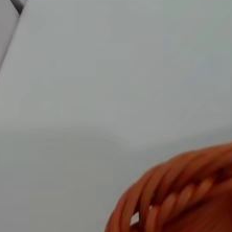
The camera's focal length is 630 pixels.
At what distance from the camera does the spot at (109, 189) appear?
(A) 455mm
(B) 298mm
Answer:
(B) 298mm
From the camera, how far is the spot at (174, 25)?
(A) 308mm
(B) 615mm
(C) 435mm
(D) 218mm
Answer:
(A) 308mm
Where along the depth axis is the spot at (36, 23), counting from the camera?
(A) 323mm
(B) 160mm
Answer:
(A) 323mm
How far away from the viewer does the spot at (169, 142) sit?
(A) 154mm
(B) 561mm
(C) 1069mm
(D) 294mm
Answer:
(D) 294mm
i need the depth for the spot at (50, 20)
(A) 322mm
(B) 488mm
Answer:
(A) 322mm
